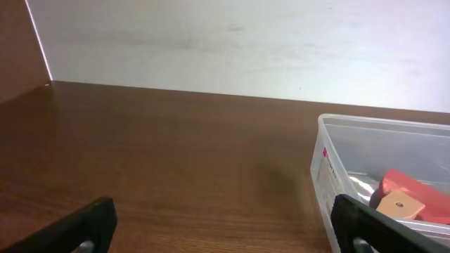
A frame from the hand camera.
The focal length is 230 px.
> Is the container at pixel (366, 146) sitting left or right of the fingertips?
right
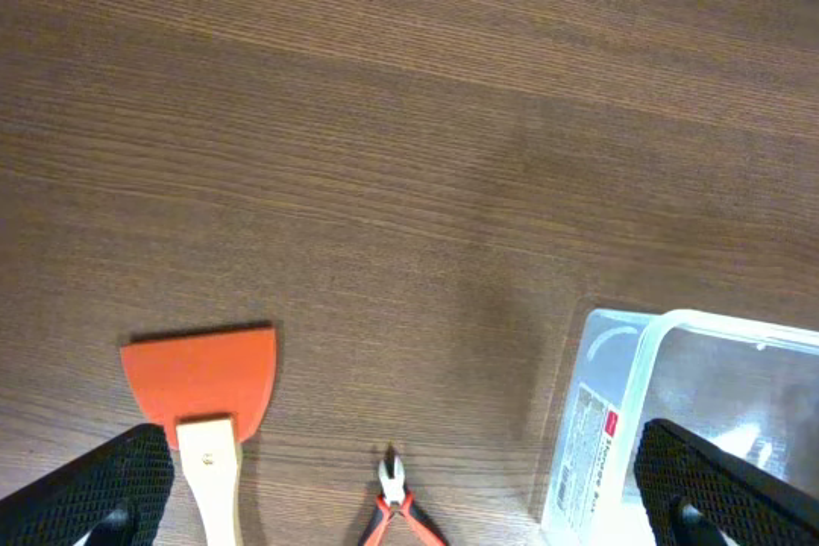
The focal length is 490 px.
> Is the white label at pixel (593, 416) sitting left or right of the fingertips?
right
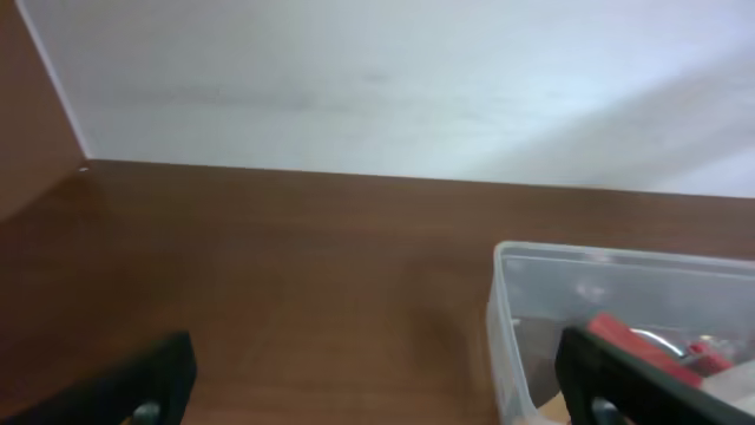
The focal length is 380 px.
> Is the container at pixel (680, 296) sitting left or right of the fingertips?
right
